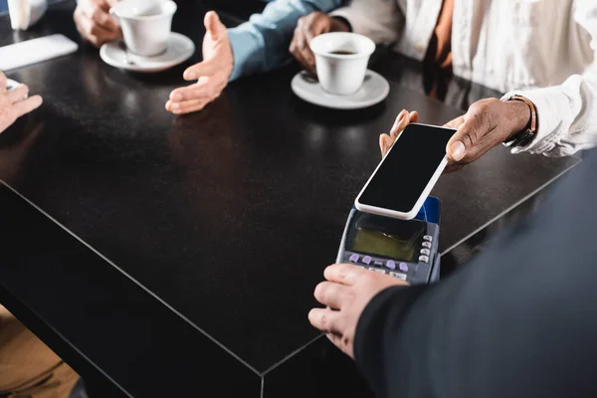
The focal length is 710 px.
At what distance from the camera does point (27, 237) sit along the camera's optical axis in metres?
0.92

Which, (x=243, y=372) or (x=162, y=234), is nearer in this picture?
(x=243, y=372)

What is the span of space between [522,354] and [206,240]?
19.4 inches

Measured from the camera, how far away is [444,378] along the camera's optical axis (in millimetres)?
554

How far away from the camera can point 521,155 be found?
113 cm

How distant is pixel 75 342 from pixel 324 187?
0.41m

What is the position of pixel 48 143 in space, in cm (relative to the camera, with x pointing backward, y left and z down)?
(-112, 39, -9)

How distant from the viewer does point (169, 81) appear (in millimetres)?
1326

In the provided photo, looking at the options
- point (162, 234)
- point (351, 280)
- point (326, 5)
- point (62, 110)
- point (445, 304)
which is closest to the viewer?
point (445, 304)

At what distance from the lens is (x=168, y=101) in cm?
121

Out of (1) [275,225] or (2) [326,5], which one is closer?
(1) [275,225]

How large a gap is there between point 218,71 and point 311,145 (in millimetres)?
263

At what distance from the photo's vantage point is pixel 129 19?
1288 mm

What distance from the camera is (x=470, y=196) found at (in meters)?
1.02

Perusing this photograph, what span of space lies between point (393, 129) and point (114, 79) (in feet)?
1.91

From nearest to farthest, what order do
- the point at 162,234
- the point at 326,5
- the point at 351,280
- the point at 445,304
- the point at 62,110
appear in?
the point at 445,304 → the point at 351,280 → the point at 162,234 → the point at 62,110 → the point at 326,5

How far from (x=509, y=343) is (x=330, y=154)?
64 centimetres

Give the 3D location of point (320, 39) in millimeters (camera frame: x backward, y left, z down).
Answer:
(-1259, -40, -282)

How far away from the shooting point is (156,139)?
114cm

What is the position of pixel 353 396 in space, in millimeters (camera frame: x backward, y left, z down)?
(-766, -59, 212)

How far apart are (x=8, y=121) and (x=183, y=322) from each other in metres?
0.57

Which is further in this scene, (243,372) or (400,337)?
(243,372)

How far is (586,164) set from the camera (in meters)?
0.48
